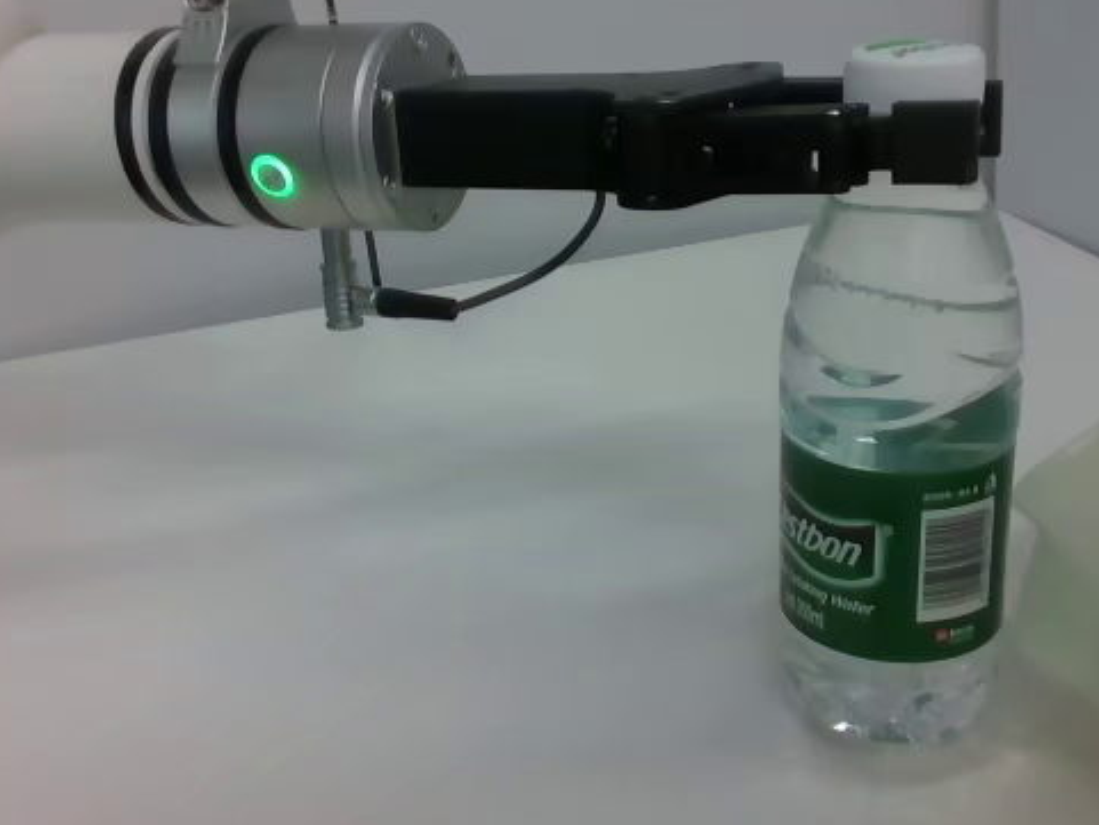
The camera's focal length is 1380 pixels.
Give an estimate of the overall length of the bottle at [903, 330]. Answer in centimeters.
Best guess, 14.3 cm.

